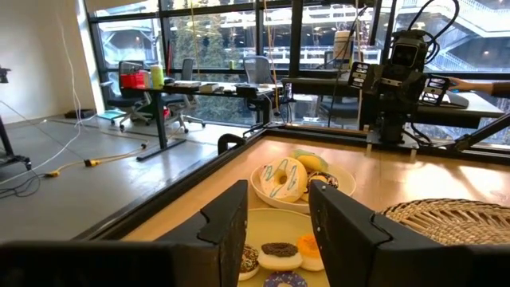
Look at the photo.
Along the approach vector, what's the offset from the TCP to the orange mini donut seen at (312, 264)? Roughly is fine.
5 inches

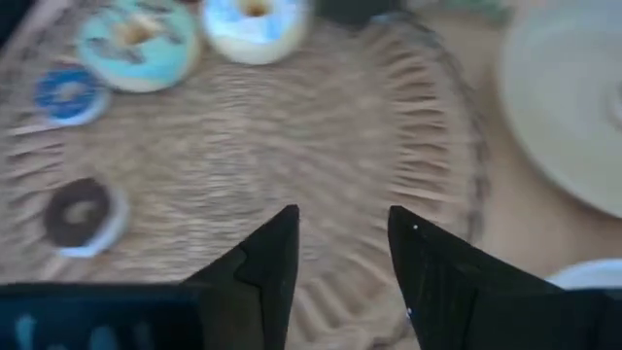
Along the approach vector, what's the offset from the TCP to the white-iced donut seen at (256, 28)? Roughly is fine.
6 inches

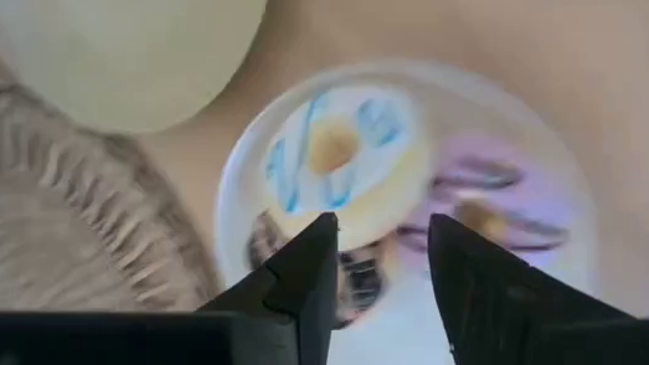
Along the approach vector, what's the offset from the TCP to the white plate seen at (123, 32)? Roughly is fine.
6 inches

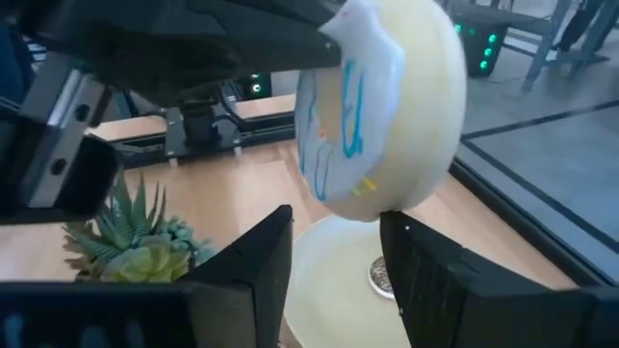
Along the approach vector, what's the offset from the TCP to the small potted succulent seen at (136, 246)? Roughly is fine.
6 inches

